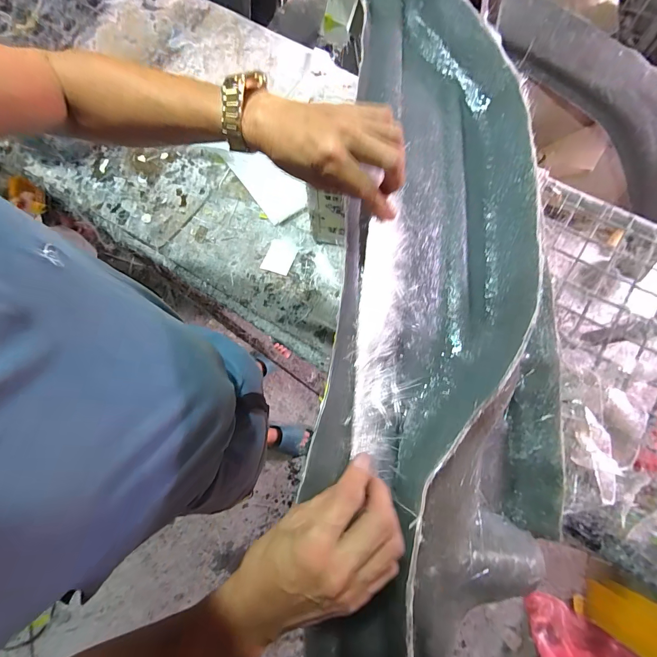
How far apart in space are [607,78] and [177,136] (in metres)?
1.397

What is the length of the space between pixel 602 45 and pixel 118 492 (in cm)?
162.7

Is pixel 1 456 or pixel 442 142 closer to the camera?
pixel 1 456

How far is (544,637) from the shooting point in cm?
111.4

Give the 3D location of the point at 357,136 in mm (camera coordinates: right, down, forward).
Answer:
(23, -151, 273)

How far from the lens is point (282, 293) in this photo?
0.701 metres

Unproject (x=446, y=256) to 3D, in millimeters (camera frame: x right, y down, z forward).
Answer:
(139, -85, 409)

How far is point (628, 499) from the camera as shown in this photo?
0.561 m

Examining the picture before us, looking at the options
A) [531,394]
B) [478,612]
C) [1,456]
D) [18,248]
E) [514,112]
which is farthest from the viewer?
[478,612]

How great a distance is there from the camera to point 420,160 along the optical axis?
0.435 m

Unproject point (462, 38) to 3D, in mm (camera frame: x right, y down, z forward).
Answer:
(178, -387, 463)

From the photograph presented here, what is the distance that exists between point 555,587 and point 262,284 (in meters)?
1.461

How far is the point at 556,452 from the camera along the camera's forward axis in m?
0.473

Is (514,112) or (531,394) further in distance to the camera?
(531,394)

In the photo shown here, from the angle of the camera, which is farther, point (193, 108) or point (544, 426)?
point (544, 426)

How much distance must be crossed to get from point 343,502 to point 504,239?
35.5cm

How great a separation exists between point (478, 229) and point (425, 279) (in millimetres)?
119

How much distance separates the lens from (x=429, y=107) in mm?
465

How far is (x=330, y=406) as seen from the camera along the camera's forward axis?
1.094ft

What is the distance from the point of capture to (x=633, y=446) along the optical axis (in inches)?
22.93

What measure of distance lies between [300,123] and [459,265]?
9.27 inches

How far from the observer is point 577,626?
112.8 centimetres

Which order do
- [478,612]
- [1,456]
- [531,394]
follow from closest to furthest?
[1,456] → [531,394] → [478,612]
